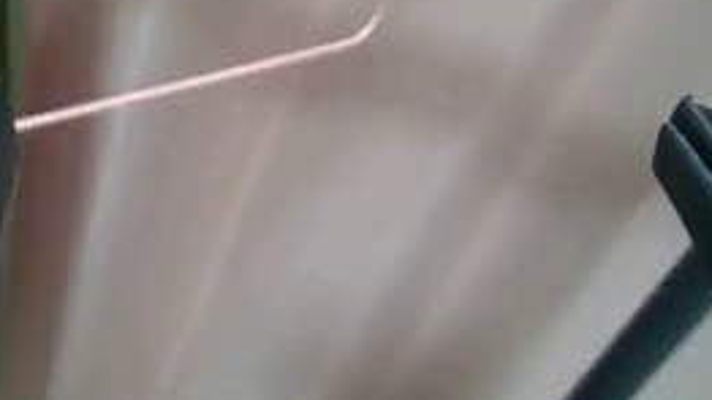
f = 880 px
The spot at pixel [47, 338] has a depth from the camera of 79.8 cm.
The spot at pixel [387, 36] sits 56.0 cm from the camera.
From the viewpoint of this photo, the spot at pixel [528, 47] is 56.6 cm away.
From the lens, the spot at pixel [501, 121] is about 61.2 cm away.
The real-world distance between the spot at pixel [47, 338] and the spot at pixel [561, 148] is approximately 48.7 cm.
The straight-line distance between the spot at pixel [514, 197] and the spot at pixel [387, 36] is 17.6 cm.
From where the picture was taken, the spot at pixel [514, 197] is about 66.6 cm away.
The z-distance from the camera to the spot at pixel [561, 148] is 63.1 cm.
